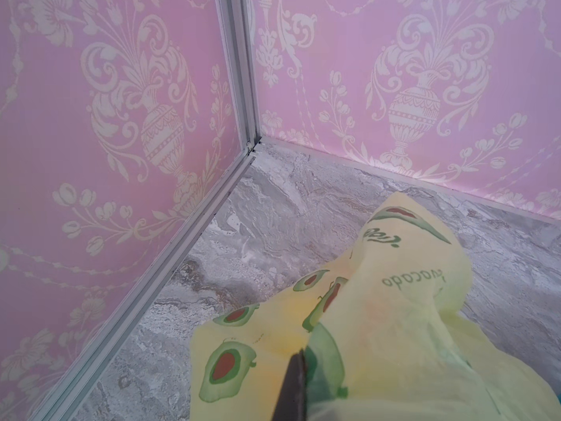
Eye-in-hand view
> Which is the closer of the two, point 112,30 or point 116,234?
Point 112,30
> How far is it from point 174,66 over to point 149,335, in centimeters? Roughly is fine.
34 centimeters
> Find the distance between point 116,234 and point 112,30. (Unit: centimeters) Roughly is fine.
23 centimeters
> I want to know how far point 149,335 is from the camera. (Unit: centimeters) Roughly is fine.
35 centimeters
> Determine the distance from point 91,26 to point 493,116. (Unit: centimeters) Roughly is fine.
54 centimeters
